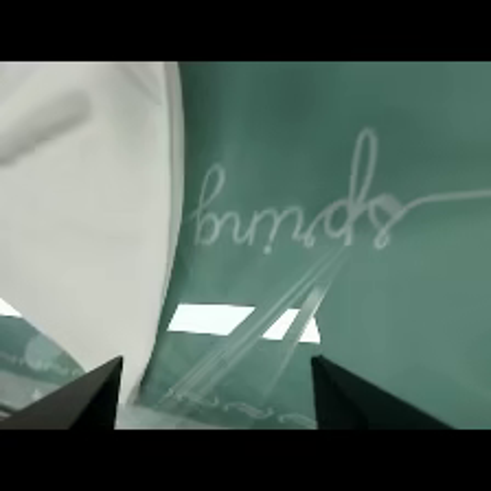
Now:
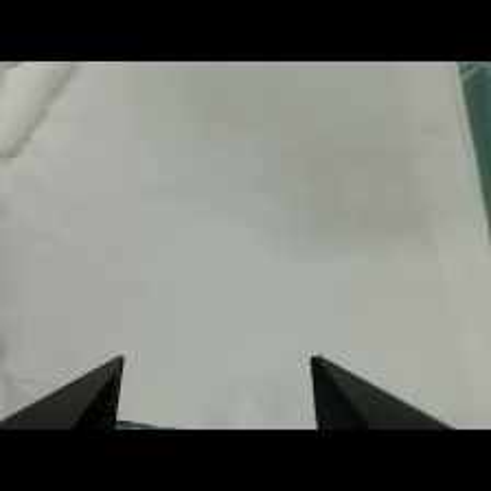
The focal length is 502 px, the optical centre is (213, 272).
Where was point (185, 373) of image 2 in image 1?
[110, 234]
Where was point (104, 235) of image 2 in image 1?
out of view
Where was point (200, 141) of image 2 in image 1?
out of view
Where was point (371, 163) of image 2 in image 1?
out of view
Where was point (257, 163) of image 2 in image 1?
out of view
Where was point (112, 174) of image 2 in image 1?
out of view
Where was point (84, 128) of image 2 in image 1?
out of view
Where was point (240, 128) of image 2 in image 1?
out of view
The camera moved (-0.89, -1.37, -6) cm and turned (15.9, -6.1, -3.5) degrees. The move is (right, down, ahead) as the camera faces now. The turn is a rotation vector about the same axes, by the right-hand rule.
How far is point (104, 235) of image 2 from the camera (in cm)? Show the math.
In image 1: out of view, so can't triangulate
Depth: about 35.7 cm
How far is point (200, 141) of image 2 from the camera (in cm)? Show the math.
In image 1: out of view, so can't triangulate
Depth: about 27.7 cm
